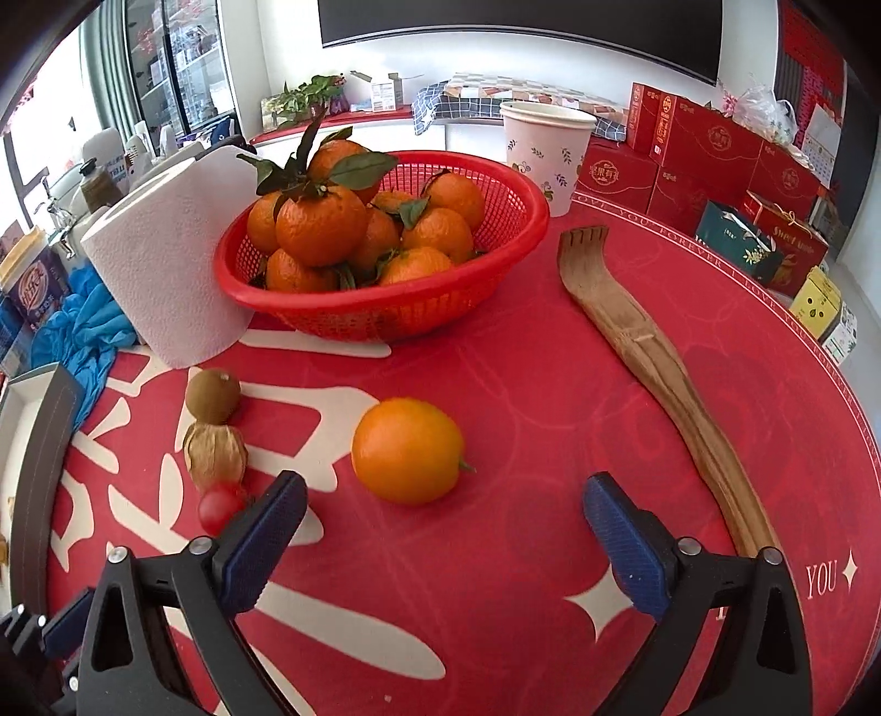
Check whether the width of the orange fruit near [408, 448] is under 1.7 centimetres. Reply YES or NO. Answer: NO
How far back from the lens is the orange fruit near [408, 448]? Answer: Roughly 95 millimetres.
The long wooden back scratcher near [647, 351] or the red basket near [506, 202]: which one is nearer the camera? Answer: That's the long wooden back scratcher.
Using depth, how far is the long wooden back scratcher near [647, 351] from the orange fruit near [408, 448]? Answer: Just about 119 millimetres.
